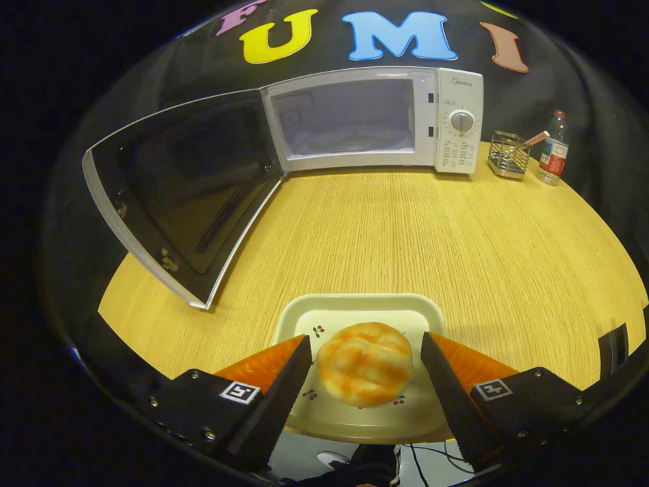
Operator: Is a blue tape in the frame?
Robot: no
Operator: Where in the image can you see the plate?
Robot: [306, 318]
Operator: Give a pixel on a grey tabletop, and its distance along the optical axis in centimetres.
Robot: There isn't a grey tabletop in this view.
